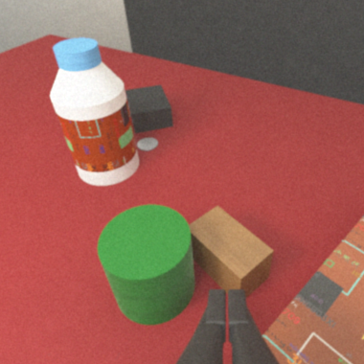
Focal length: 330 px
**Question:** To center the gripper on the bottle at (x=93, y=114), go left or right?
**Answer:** Pretty sure it's left.

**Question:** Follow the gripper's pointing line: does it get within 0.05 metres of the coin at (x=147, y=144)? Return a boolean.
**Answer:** false

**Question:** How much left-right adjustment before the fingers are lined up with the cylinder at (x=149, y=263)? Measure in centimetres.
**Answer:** Something like 4.0 centimetres to the left.

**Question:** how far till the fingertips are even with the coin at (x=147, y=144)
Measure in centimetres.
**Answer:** About 19.3 centimetres along the axis.

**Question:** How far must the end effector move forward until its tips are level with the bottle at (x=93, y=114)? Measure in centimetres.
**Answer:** Estimated 10.7 centimetres.

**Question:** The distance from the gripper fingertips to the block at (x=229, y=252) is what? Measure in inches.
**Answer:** The block at (x=229, y=252) is 2.4 inches away.

